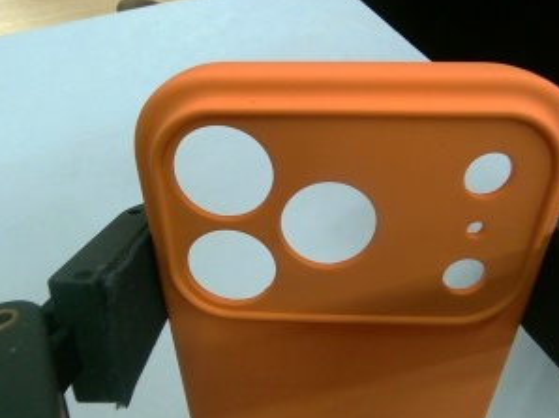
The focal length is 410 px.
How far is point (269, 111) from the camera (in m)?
0.066
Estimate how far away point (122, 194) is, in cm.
26.0
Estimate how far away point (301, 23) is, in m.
0.431
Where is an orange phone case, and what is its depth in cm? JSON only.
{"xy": [361, 353], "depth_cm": 8.9}
